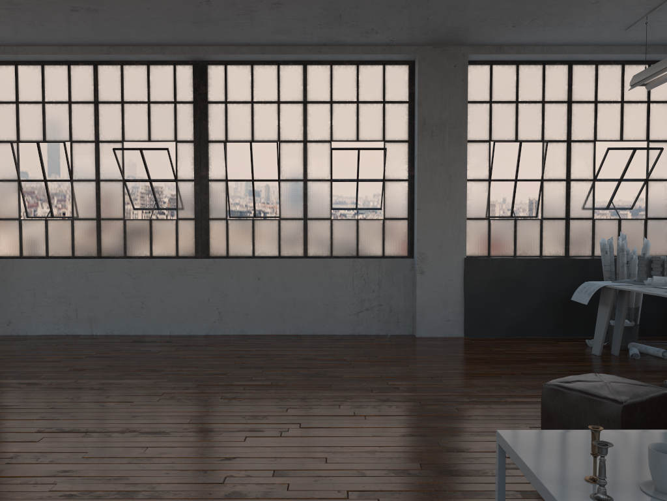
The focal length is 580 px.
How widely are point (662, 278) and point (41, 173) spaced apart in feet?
21.6

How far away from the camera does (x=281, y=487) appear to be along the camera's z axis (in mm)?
2592

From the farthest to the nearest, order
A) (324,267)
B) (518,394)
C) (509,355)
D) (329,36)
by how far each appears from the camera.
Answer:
(324,267), (329,36), (509,355), (518,394)

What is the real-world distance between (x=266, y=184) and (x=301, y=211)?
514 mm

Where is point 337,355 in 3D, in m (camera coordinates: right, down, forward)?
(0.03, 0.85, 5.52)

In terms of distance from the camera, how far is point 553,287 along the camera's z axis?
21.5 feet

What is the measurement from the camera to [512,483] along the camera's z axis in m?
2.64

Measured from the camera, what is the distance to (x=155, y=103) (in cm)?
671

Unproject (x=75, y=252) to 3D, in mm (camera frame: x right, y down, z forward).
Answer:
(-3031, -163, 6794)

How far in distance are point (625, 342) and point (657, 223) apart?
1.84m

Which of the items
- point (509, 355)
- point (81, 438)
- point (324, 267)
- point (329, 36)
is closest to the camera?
point (81, 438)

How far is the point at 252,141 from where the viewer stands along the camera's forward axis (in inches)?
259

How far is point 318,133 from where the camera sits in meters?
6.73

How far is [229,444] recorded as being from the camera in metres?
3.13

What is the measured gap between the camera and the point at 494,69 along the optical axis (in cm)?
670

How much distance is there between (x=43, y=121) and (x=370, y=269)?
4175 millimetres

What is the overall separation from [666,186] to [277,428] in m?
5.72

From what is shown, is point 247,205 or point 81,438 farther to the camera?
point 247,205

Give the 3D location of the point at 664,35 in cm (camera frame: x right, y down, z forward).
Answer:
(350, -244, 611)

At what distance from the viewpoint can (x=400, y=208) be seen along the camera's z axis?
6.77m

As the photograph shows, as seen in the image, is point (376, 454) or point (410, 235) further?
point (410, 235)

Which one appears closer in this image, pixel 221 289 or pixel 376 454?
pixel 376 454

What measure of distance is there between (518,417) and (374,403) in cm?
94
